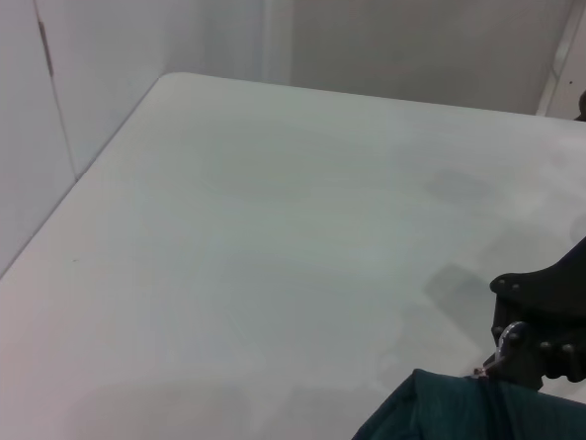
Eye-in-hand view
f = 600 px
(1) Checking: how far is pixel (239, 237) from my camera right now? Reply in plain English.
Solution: It's roughly 20.0 inches from the lens.
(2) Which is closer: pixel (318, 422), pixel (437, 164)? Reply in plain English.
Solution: It looks like pixel (318, 422) is nearer.
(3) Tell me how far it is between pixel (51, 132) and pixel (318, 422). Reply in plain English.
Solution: roughly 12.4 inches
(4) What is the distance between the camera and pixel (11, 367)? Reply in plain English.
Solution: 15.7 inches, roughly.
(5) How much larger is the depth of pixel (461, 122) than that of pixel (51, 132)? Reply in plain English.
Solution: It's 7.1 inches deeper.
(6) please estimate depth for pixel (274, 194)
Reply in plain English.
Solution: It's 21.9 inches away.
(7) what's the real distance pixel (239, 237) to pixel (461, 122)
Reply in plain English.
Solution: I'd say 12.2 inches.
